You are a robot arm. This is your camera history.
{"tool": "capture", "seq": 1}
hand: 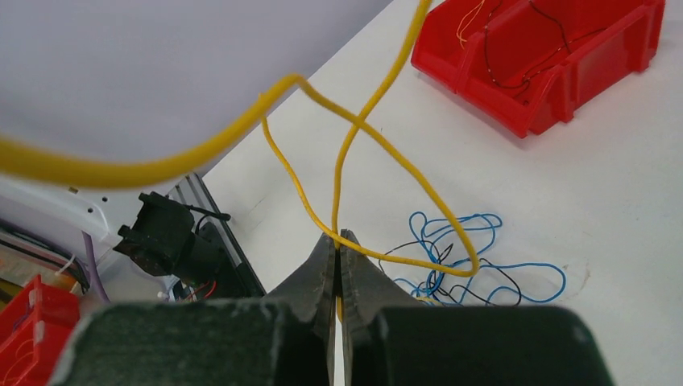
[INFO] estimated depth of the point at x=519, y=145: 38.5 centimeters
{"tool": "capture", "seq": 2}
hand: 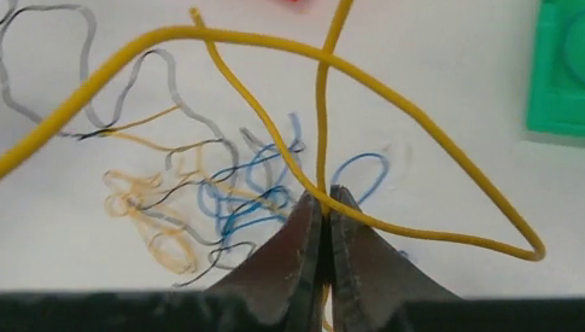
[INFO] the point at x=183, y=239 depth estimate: 40.1 centimeters
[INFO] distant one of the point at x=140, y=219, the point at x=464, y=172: The point at x=140, y=219
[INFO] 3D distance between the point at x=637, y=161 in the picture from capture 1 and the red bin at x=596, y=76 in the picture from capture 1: 9.6 centimeters
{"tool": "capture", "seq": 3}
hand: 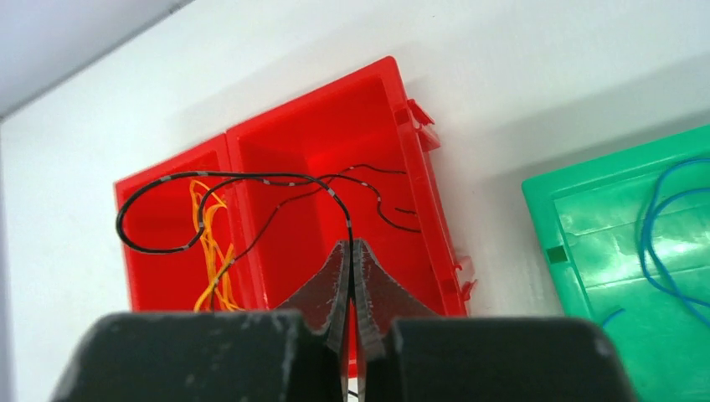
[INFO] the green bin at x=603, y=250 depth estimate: 21.0 centimeters
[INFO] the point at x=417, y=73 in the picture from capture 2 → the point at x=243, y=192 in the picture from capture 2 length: 15.5 centimeters
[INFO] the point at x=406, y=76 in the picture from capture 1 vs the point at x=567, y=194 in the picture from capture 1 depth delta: 23.7 centimeters
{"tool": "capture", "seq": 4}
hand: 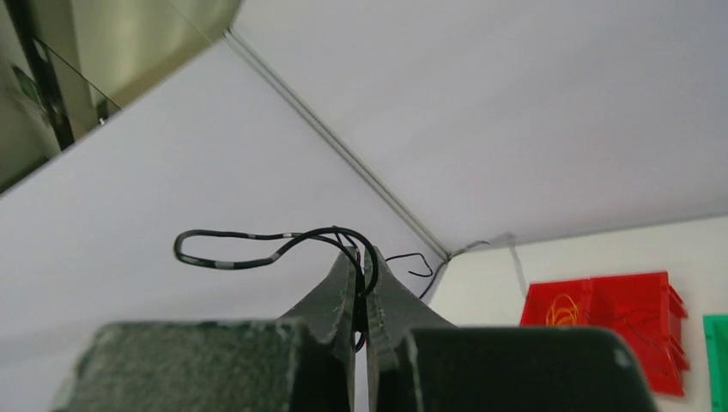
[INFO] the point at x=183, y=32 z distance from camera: 230.6 centimeters
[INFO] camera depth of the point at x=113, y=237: 76.6 centimeters
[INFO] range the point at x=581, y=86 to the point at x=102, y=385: 76.9 centimeters
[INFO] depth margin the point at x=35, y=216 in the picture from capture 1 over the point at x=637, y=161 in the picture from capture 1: 31.0 centimeters
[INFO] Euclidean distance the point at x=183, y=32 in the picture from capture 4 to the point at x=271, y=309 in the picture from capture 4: 212.6 centimeters
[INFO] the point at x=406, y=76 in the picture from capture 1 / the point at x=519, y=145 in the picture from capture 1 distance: 24.6 centimeters
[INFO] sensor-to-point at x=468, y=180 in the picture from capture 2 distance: 33.1 centimeters
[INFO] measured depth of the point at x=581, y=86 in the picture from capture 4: 64.3 centimeters
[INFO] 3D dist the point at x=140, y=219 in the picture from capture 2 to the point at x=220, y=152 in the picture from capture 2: 8.2 centimeters
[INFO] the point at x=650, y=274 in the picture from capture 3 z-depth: 20.0 centimeters
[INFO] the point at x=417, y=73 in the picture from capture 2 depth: 36.6 centimeters
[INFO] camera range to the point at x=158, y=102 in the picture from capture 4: 86.9 centimeters
